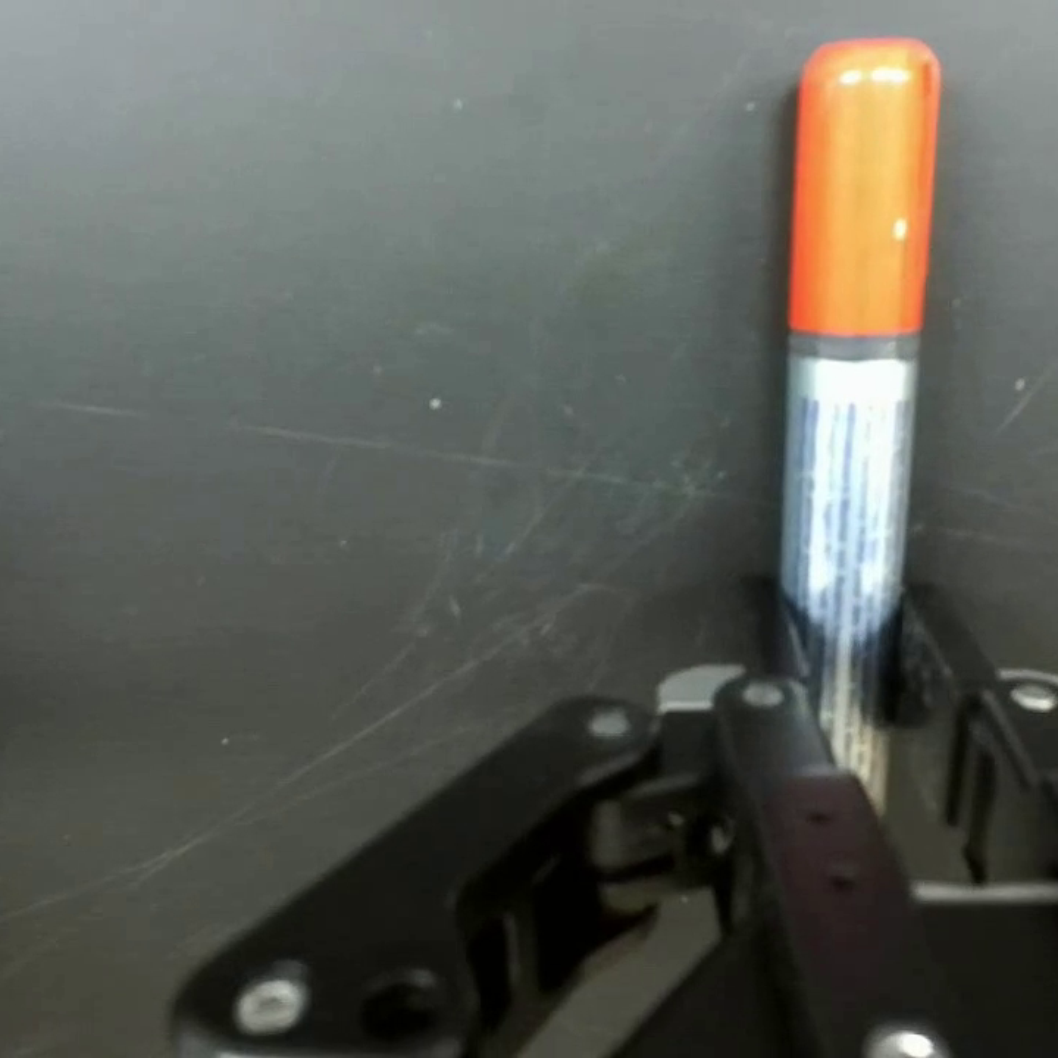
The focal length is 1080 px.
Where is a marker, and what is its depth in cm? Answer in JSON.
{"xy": [869, 78], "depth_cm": 13.6}
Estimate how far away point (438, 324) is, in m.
0.164
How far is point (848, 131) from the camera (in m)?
0.139
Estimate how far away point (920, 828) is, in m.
0.190
